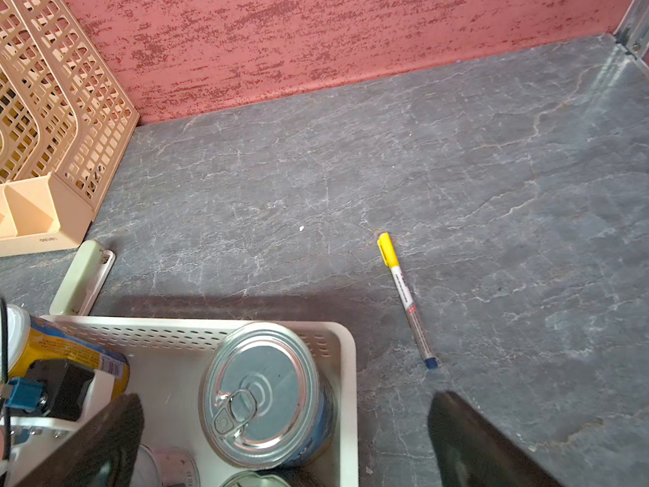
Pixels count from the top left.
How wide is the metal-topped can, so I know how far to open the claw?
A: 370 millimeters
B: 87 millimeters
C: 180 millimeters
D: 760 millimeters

B

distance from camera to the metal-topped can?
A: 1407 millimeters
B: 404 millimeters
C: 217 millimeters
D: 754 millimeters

C

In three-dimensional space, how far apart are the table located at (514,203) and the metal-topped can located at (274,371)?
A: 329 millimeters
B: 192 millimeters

A

